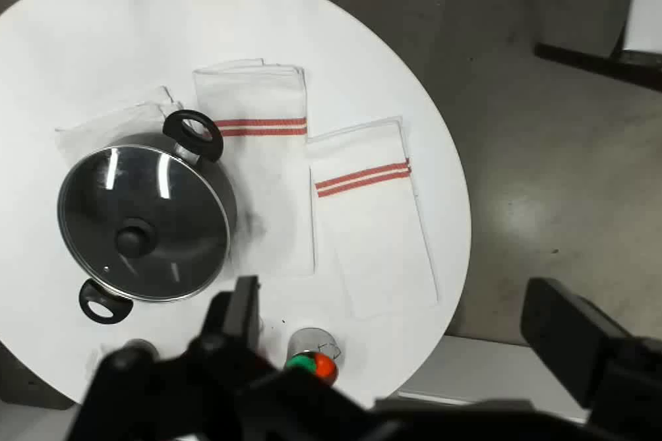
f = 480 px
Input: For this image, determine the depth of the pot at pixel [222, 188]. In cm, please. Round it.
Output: Maybe 69 cm.
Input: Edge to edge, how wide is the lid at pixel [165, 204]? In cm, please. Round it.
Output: It's about 24 cm across.
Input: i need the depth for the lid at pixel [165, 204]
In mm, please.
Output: Around 653 mm.
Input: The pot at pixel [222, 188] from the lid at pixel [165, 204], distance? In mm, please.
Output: It comes to 83 mm.
